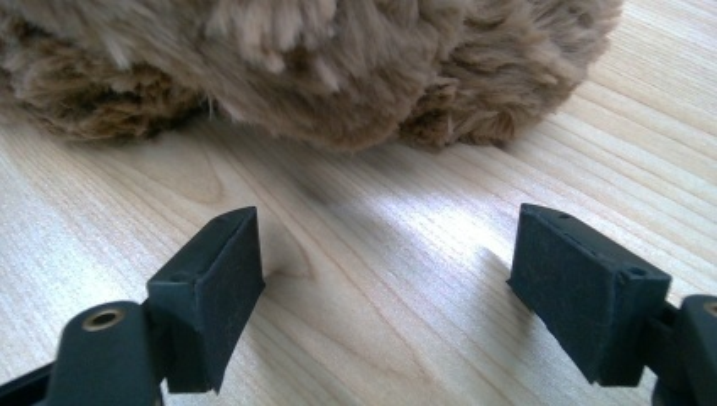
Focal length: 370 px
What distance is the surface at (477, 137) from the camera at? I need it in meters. Looks like 0.125 meters.
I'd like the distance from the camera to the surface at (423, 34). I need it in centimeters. I'd say 7.2 centimeters.
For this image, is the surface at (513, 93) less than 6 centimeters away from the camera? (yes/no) no
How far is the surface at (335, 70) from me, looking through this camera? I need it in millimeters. I'd estimate 67 millimeters.
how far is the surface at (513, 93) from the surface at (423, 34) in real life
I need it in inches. Straight line: 2.0 inches.
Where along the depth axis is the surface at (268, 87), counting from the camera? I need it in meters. 0.071 meters.
